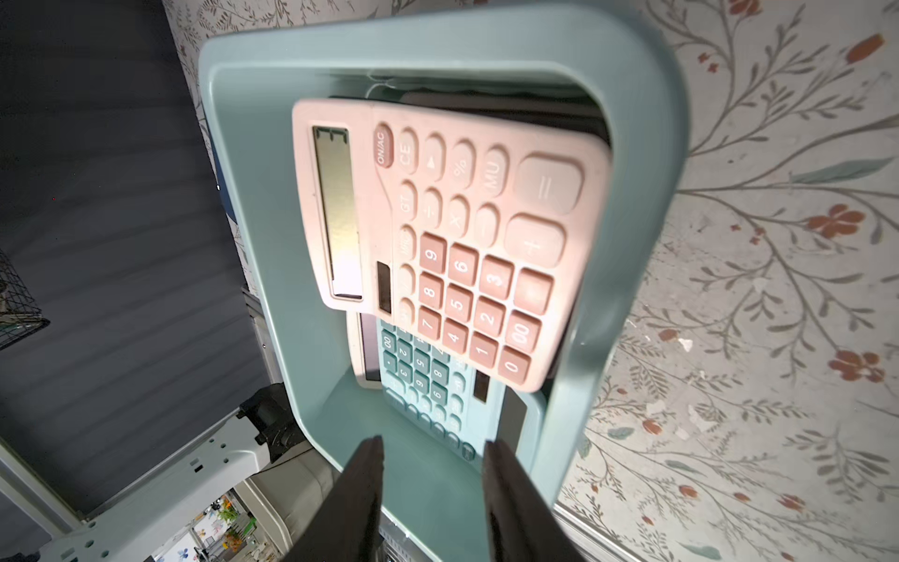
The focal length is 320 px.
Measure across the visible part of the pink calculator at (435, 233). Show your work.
True size ~ 11.3 cm
Edge pixels: (418, 337), (456, 113)
Size in the image = sqrt((456 - 418)**2 + (337 - 113)**2) = 227 px
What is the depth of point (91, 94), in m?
0.422
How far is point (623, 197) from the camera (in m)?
0.075
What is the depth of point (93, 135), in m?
0.435
